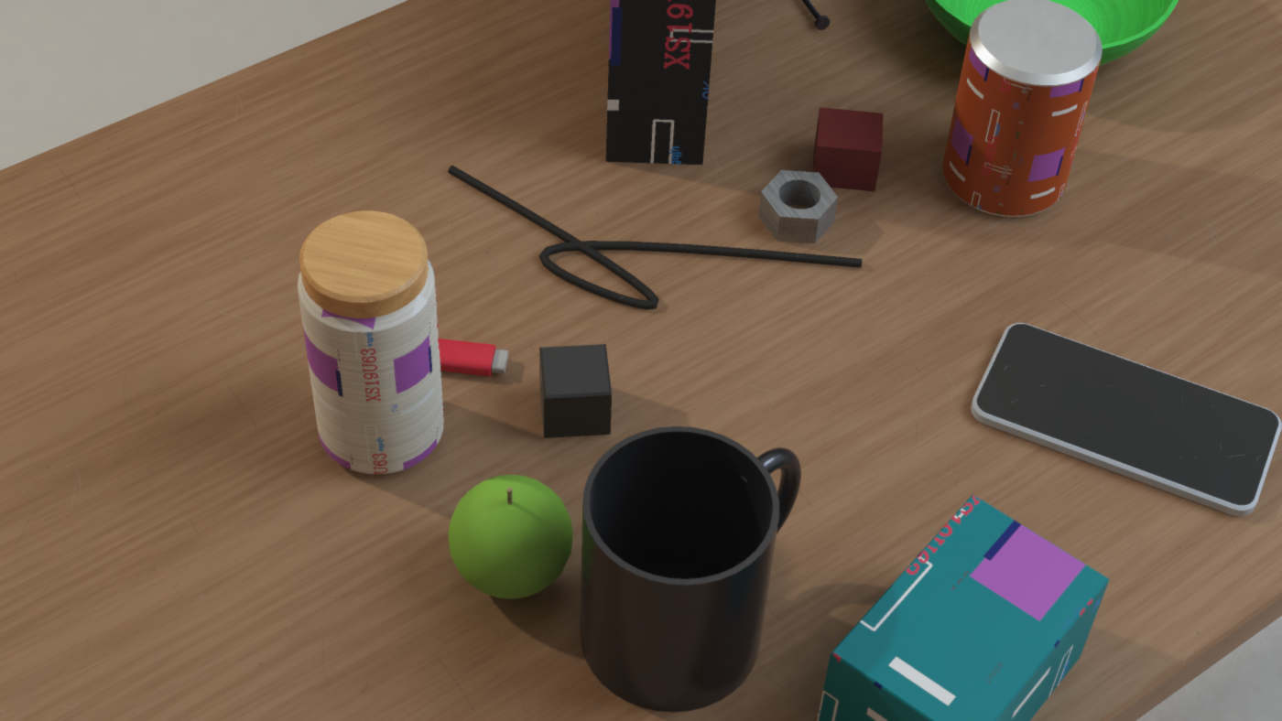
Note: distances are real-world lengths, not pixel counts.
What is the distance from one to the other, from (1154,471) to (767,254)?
249 millimetres

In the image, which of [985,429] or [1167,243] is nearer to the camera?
[985,429]

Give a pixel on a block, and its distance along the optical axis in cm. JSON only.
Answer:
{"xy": [848, 148], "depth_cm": 114.7}

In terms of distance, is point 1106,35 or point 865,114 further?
point 1106,35

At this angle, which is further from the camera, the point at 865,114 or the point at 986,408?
the point at 865,114

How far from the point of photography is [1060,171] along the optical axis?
114.0 centimetres

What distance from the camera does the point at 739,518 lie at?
3.077 feet

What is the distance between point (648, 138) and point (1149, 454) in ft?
1.13

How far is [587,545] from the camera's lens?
34.74 inches

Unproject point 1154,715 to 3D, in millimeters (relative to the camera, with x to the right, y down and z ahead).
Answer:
(431, 299, 1654)

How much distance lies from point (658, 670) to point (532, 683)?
0.231ft

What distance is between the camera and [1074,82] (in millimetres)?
1082

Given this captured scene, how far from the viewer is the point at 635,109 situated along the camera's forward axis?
1146 millimetres

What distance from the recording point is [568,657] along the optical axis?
0.95 m

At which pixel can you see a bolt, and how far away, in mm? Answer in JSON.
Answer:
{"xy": [820, 19], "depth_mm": 1259}

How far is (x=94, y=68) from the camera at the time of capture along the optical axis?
2.14 metres

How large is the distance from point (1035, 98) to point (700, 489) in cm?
31.5

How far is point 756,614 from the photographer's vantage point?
90.8 cm

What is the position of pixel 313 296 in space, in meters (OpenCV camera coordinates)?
(-0.155, -0.030, 0.929)
